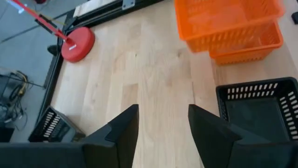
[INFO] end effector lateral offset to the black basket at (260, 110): 18.7 centimeters right.
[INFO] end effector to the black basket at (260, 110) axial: 14.0 centimeters.
